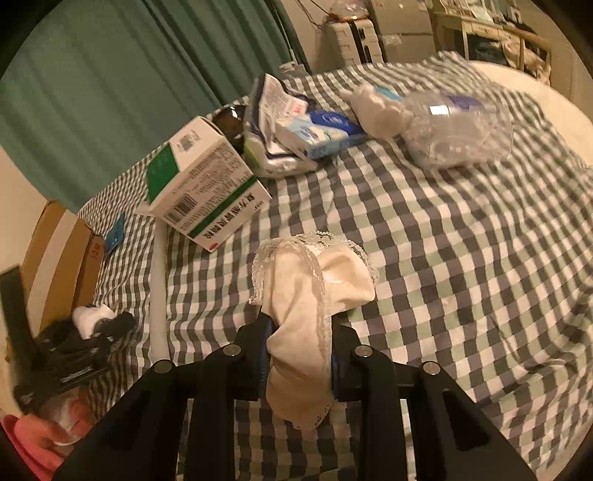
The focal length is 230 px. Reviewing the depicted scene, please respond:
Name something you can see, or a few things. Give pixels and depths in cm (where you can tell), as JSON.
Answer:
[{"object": "cream lace-trimmed cloth", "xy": [311, 296]}, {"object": "clear plastic container", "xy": [456, 130]}, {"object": "checked cloth", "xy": [463, 278], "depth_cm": 10.6}]

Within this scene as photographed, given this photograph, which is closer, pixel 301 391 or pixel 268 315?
pixel 301 391

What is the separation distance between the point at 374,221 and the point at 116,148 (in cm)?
119.3

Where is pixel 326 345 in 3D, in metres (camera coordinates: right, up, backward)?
(0.011, -0.037, -0.080)

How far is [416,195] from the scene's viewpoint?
0.139 m

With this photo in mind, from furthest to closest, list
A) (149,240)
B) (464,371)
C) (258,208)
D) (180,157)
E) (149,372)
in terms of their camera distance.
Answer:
(149,240)
(258,208)
(180,157)
(464,371)
(149,372)

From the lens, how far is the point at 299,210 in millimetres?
171

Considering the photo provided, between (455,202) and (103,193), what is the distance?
689 millimetres

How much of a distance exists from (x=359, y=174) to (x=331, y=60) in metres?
1.804

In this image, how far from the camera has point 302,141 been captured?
16.8 cm

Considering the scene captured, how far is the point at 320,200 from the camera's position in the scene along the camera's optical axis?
6.58 inches

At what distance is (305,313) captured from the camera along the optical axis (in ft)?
0.284

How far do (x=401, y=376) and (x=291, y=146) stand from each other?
0.178m

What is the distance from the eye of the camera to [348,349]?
78mm

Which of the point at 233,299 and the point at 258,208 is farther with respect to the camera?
the point at 258,208

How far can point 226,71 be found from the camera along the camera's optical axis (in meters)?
1.398

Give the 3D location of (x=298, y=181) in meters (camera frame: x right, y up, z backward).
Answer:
(0.002, 0.058, -0.194)

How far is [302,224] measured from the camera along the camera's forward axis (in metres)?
0.162
